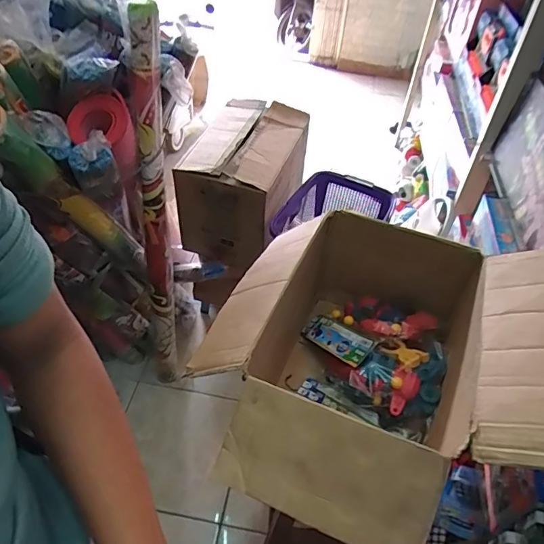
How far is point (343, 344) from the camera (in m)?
0.891
